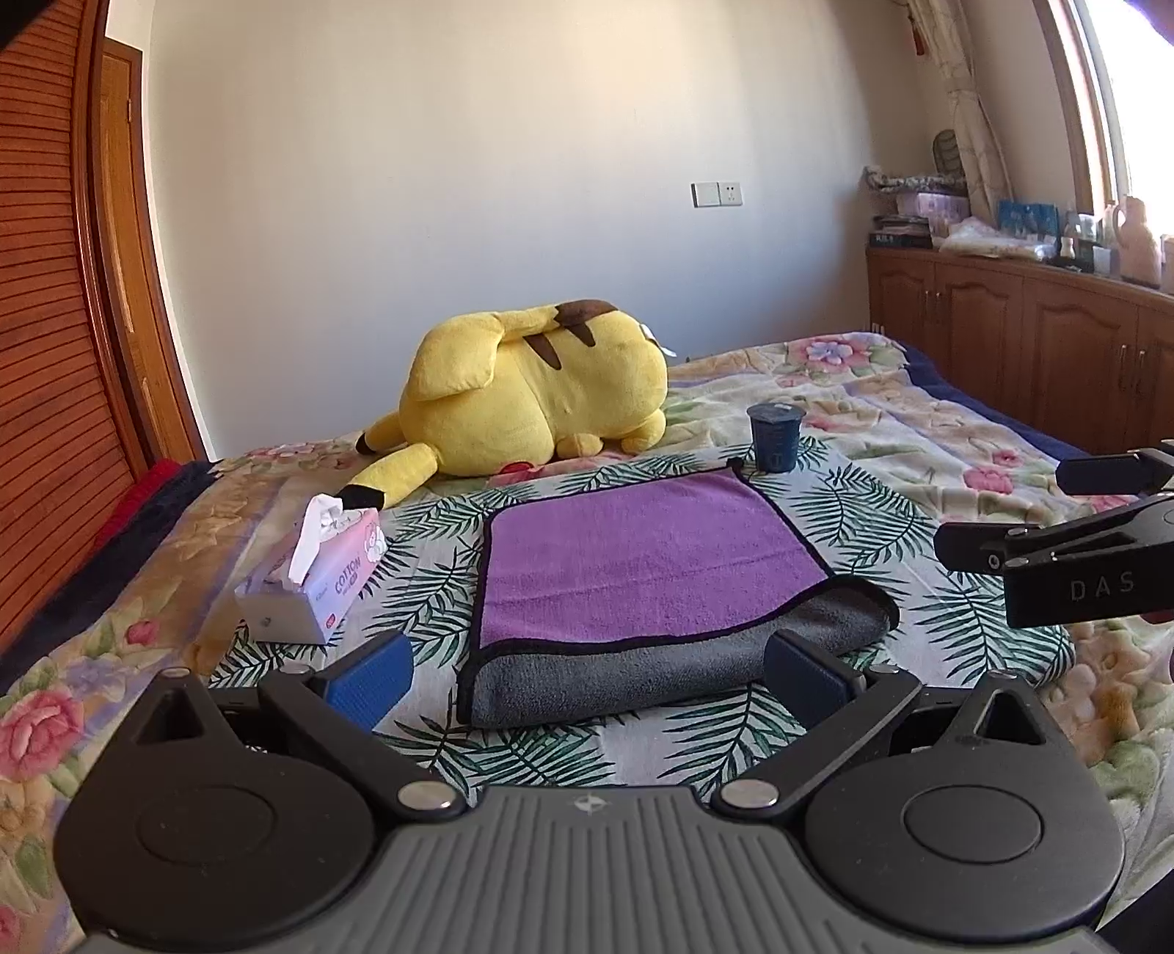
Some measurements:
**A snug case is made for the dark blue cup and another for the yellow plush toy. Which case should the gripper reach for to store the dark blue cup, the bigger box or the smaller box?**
the smaller box

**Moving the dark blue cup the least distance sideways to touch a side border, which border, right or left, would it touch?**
right

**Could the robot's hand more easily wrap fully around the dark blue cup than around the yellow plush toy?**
yes

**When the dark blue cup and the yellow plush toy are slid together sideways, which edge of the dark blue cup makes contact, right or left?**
left

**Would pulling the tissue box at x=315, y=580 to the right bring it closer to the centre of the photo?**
yes

